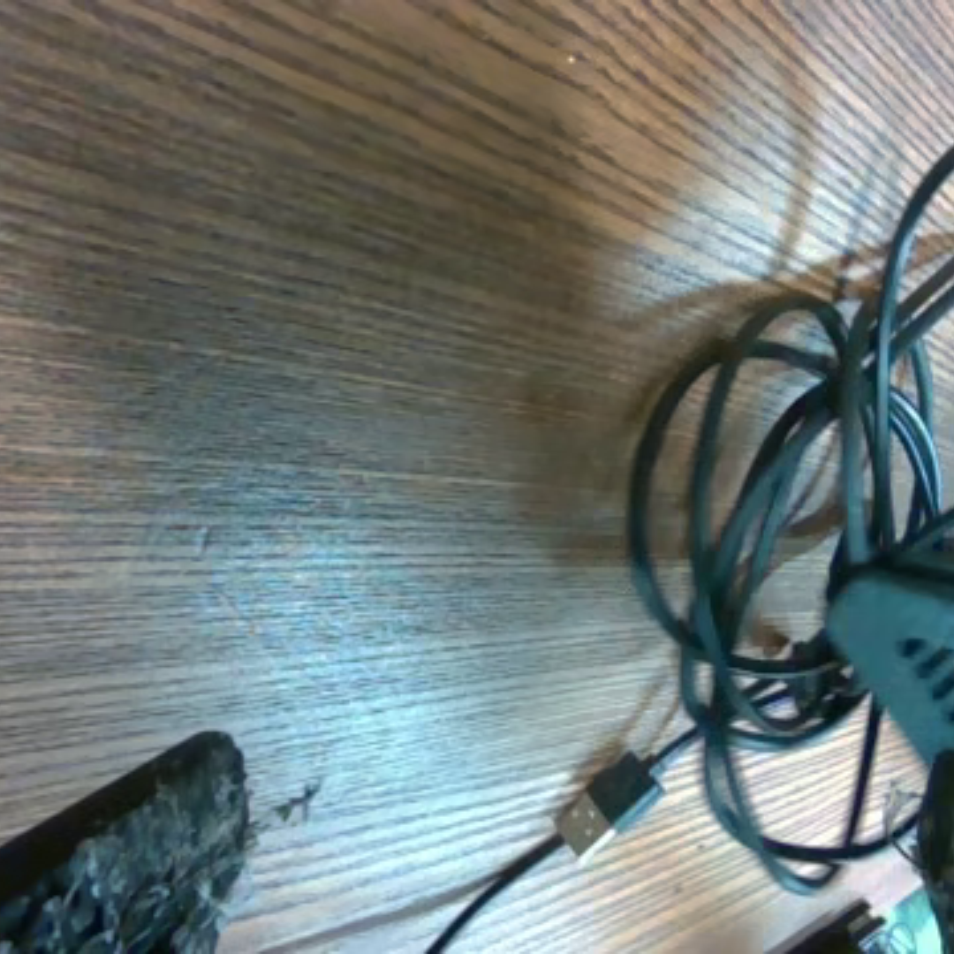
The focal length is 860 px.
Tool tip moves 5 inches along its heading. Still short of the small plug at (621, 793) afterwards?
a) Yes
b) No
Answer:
b
